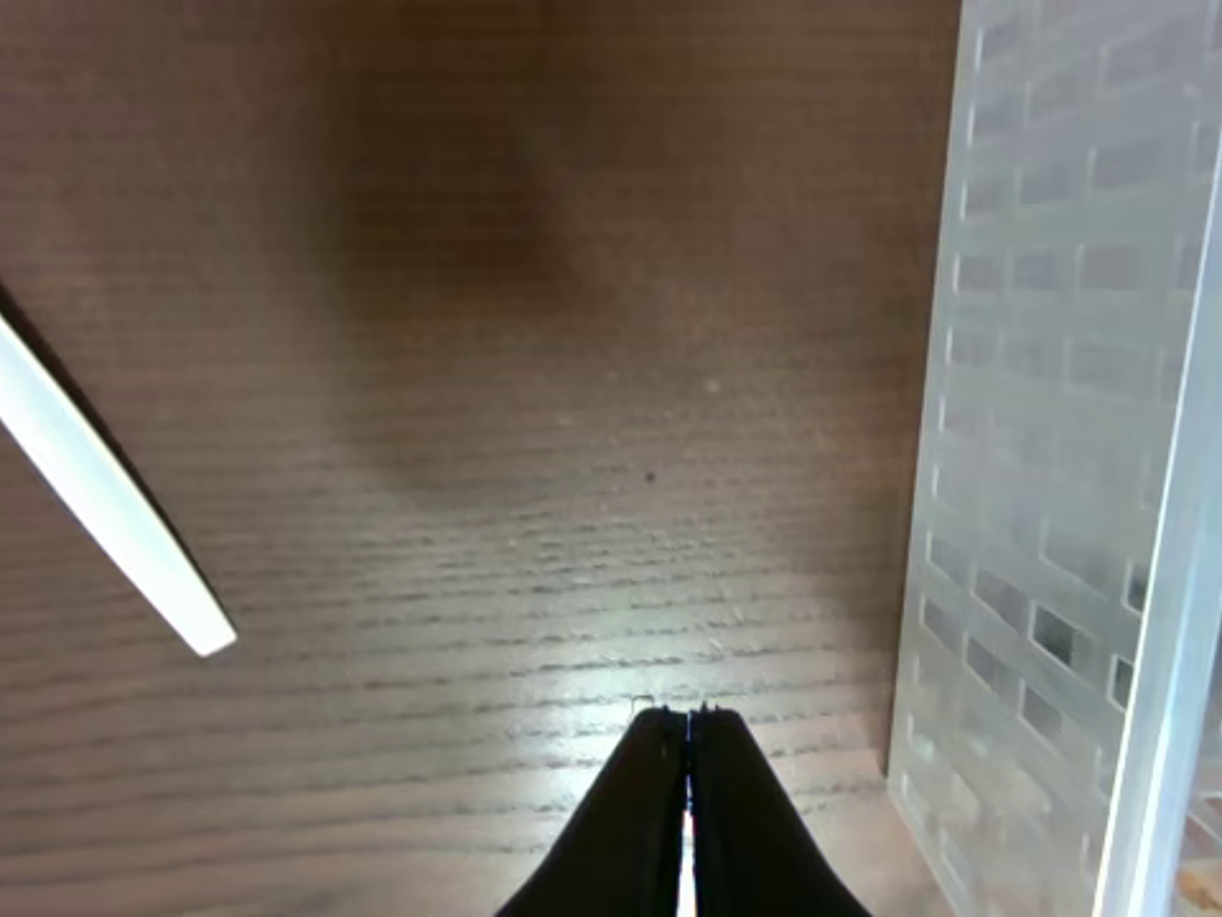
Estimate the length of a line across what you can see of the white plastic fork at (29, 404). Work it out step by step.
Actual size ~ 1.2 cm
Edge pixels: (3, 424), (58, 383)
Size in pixels = sqrt((58 - 3)**2 + (424 - 383)**2) = 69 px
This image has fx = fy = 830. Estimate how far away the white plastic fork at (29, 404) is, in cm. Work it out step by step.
Depth = focal length * actual size / size in pixels = 830 * 1.2 / 69 = 14.4 cm
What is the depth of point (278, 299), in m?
0.150
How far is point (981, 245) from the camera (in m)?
0.148
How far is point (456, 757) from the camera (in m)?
0.174
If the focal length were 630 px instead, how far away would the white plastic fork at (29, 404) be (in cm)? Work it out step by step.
Depth = focal length * actual size / size in pixels = 630 * 1.2 / 69 = 11.0 cm
